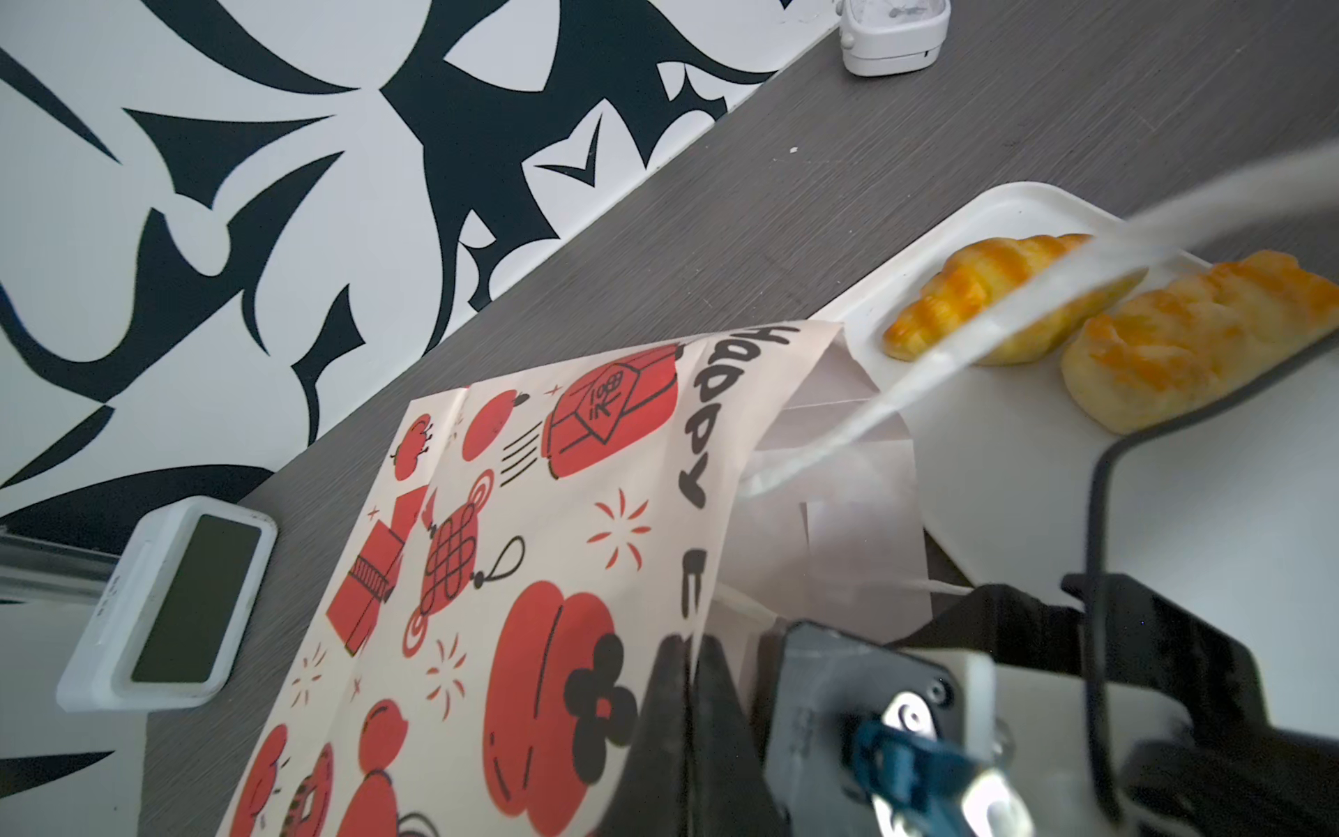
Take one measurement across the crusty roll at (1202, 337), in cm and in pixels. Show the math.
Real span ≈ 5.8 cm
Edges: (1179, 279), (1225, 393)
Span in the image = sqrt((1225 - 1179)^2 + (393 - 279)^2) = 123 px
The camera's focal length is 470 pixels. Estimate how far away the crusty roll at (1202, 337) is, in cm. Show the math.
Depth = focal length * real span / span in the image = 470 * 5.8 / 123 = 22.2 cm
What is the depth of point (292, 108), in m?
0.349
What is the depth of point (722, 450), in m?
0.106
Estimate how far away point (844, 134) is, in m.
0.436
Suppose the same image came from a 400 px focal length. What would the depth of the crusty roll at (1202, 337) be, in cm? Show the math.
Depth = focal length * real span / span in the image = 400 * 5.8 / 123 = 18.9 cm
